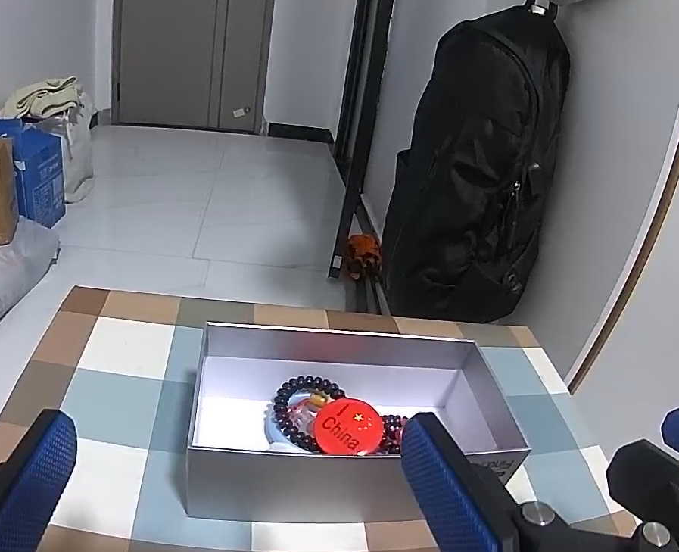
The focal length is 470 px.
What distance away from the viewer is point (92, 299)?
0.352 meters

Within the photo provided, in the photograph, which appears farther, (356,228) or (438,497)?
(356,228)

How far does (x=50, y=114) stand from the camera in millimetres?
1141

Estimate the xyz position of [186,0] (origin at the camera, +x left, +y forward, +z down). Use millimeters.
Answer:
(710, 2026, -1447)

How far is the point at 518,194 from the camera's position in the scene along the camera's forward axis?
0.522 meters

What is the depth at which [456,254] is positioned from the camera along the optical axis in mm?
587

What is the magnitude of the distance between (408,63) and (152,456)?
1245mm

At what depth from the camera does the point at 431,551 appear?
228 mm

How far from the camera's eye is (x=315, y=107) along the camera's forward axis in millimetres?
2448

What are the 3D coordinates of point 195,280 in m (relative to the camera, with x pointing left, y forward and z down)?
(0.368, 1.159, 0.011)

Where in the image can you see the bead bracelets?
(306, 399)

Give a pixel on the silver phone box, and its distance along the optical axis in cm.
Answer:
[359,482], 21.3 cm

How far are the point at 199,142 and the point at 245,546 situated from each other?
224.1 centimetres

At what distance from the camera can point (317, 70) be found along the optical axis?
7.686ft

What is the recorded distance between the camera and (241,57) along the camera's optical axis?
7.359 feet

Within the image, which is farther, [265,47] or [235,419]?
[265,47]

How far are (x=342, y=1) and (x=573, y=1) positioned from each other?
203.0cm

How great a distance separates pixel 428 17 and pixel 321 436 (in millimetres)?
1124

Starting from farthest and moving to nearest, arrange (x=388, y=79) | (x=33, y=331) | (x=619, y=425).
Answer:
1. (x=388, y=79)
2. (x=33, y=331)
3. (x=619, y=425)
